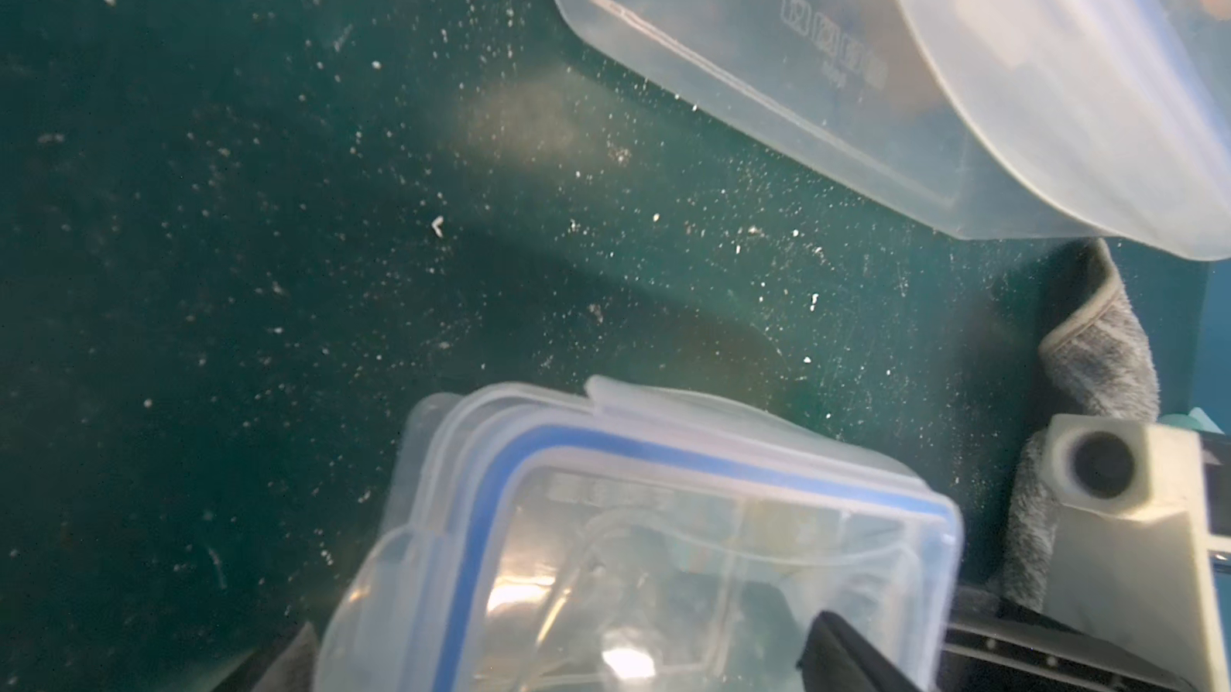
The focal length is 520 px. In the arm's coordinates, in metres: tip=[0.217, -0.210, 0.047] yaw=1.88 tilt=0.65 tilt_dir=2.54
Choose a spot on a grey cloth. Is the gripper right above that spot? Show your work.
Grey cloth: at (1092, 353)
Where the gripper would land: (480, 544)
Error right in the image ≈ 0.312 m
Error up in the image ≈ 0.028 m
Image right, in the arm's axes = (cos(yaw), sin(yaw)) = (cos(1.88), sin(1.88)) = (-0.304, 0.953)
Image up, in the arm's axes = (-sin(yaw), cos(yaw)) = (-0.953, -0.304)
Move = error right × image right + error up × image up = 0.312 × (-0.304, 0.953) + 0.028 × (-0.953, -0.304) = (-0.122, 0.289) m
Target = tip + move = (0.217, -0.210) + (-0.122, 0.289) = (0.095, 0.079) m
Distance to move = √((-0.122)² + 0.289²) = 0.314 m
Lined up (within 0.02 m)? 0.314 ≥ 0.02, so no
